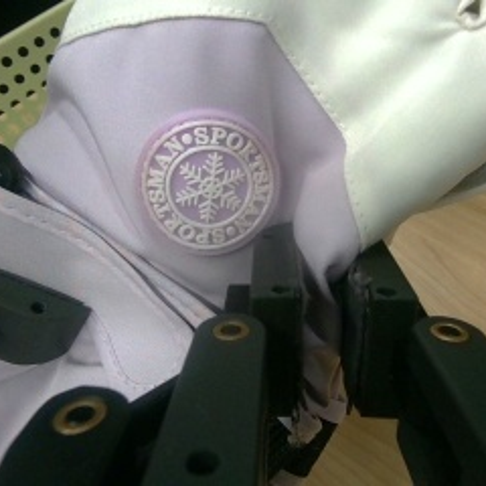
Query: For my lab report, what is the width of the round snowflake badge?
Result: Somewhere near 1.0 inches.
